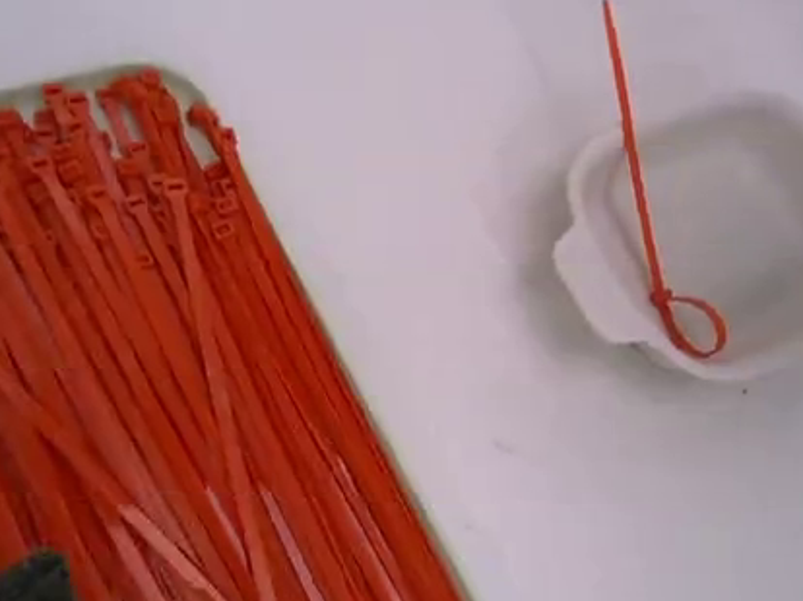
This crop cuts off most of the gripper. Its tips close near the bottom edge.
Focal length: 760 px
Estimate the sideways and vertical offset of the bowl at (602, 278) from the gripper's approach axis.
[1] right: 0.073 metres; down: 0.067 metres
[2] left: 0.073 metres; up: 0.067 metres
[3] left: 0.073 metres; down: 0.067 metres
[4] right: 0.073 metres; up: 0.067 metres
[1]
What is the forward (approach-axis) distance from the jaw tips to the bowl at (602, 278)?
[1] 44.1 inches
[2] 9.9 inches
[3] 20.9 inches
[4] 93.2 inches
[2]
